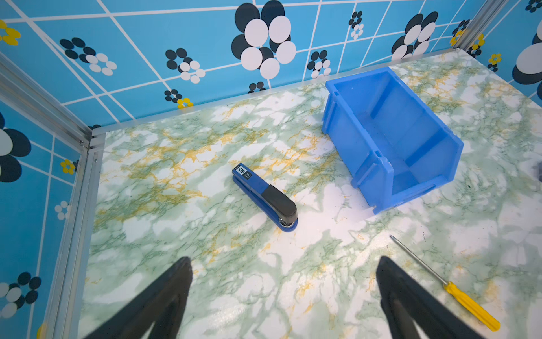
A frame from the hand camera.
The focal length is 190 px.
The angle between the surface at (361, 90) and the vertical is 3 degrees.
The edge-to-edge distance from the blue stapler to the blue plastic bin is 0.126 meters.
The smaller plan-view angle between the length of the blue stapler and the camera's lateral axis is 41 degrees.
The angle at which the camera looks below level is 62 degrees.
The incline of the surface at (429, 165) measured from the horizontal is 89 degrees.
